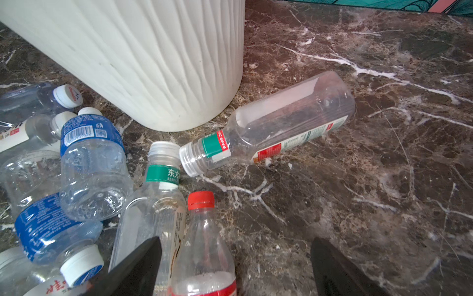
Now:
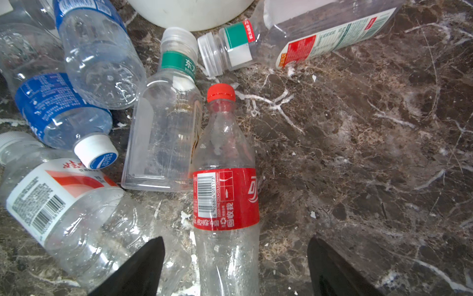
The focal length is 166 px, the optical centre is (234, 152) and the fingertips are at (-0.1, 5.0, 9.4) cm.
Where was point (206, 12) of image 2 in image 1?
[190, 120]
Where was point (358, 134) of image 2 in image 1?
[341, 222]
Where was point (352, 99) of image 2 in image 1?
[329, 185]
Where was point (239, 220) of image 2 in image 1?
out of view
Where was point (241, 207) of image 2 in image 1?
out of view
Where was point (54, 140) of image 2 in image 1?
[43, 261]
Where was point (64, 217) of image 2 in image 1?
out of view
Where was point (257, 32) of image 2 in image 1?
[229, 142]
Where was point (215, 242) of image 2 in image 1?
out of view
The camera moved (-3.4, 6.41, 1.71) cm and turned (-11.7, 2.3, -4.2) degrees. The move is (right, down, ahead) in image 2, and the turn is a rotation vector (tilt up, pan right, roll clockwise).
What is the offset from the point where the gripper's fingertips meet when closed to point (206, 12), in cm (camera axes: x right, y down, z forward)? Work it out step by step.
Match in image 1: (190, 120)
Lens distortion: small, but non-square pixels can throw off triangulation
Estimated depth ≈ 20.2 cm
Right of the camera ≈ -3.4 cm
Down from the camera ≈ -15.9 cm
From the fingertips = (right, down, depth) − fingertips = (-3.4, -15.9, 20.2) − (-0.1, 5.0, 9.4) = (-3.3, -20.9, 10.8) cm
Between the fingers? no
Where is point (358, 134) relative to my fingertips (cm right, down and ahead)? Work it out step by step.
Match in image 1: (341, 222)
Lens distortion: small, but non-square pixels can throw off triangulation
Estimated depth ≈ 19.9 cm
Right of the camera ≈ 14.9 cm
Down from the camera ≈ -2.0 cm
From the fingertips = (right, down, depth) − fingertips = (14.9, -2.0, 19.9) − (-0.1, 5.0, 9.4) = (15.0, -7.0, 10.5) cm
Between the fingers? no
